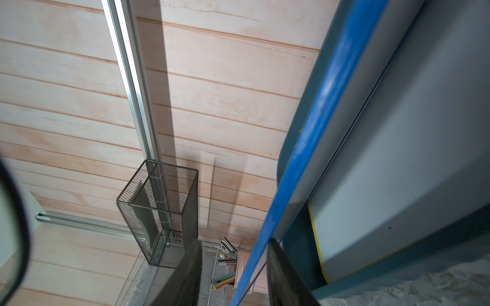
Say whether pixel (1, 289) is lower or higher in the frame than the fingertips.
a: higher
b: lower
b
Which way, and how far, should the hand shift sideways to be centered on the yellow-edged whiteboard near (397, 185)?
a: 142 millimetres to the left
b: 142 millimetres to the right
b
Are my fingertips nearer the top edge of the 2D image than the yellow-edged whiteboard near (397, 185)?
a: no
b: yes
a
